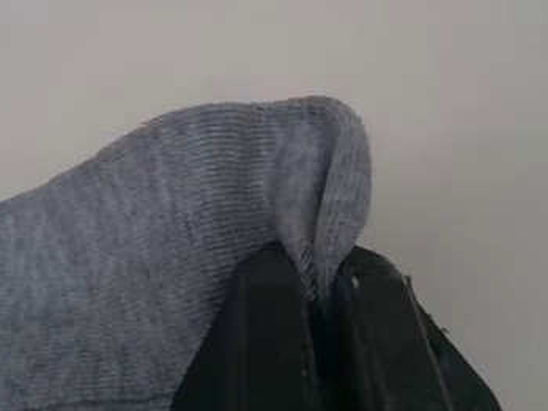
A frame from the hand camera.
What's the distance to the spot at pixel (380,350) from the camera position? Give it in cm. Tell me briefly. In this image, the depth of the spot at pixel (380,350) is roughly 6.6 centimeters.
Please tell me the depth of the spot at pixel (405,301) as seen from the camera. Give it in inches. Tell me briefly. The camera is separated from the spot at pixel (405,301) by 2.9 inches.
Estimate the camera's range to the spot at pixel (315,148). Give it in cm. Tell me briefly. The camera sees the spot at pixel (315,148) at a depth of 9.5 centimeters.
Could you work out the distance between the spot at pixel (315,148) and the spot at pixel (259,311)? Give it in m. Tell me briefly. Straight-line distance, the spot at pixel (315,148) to the spot at pixel (259,311): 0.033 meters.
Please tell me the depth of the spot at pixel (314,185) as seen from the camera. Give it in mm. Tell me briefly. The camera sees the spot at pixel (314,185) at a depth of 91 millimeters.
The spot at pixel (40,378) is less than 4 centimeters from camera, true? no
